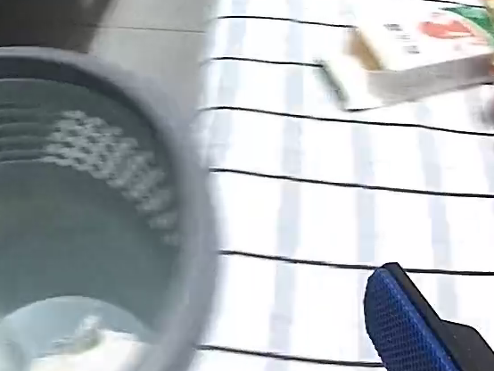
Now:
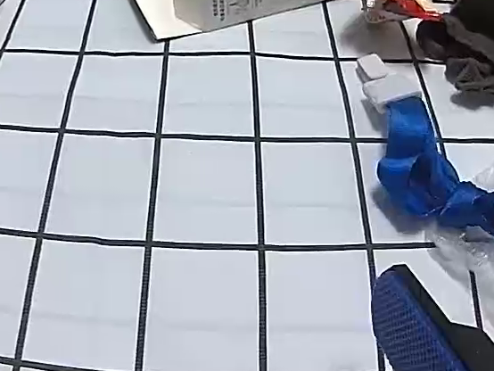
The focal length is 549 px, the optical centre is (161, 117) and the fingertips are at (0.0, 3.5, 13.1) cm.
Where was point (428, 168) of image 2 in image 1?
out of view
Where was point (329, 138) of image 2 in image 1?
[482, 195]
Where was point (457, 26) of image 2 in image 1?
out of view
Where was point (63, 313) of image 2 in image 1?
[304, 318]
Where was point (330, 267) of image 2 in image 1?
[484, 287]
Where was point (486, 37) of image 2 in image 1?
out of view
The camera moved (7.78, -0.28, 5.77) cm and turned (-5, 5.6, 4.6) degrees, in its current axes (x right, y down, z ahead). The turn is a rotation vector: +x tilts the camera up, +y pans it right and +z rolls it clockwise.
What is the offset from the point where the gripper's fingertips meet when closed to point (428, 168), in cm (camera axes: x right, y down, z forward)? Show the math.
In image 1: out of view, so can't triangulate
Depth ≈ 17.7 cm
Right of the camera ≈ 9.5 cm
Down from the camera ≈ 1.8 cm
Offset = (right, down, depth) - fingertips = (9.5, 1.8, 17.7) - (0.0, 3.5, 13.1) = (9.5, -1.7, 4.6) cm
Between the fingers? no
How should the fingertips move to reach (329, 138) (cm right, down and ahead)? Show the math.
In image 1: (482, 195)
Lens distortion: too large to triangulate
Depth ≈ 21.3 cm
Right of the camera ≈ 6.8 cm
Down from the camera ≈ 0.9 cm
Offset = (right, down, depth) - fingertips = (6.8, 0.9, 21.3) - (0.0, 3.5, 13.1) = (6.8, -2.6, 8.2) cm
Between the fingers? no
